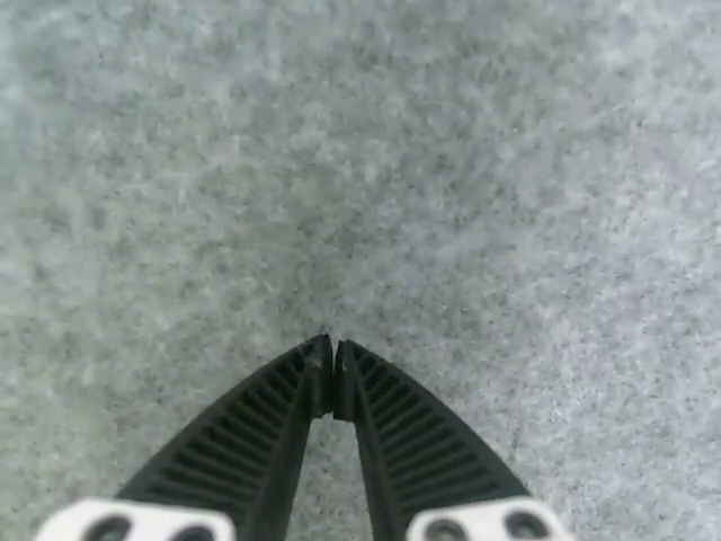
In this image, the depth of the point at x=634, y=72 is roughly 13.1 cm.
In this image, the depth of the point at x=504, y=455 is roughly 14.3 cm.
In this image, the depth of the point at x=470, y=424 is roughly 14.1 cm.
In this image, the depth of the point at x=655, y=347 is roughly 14.2 cm.
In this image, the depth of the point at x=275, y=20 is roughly 12.2 cm.
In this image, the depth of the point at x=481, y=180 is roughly 13.1 cm.
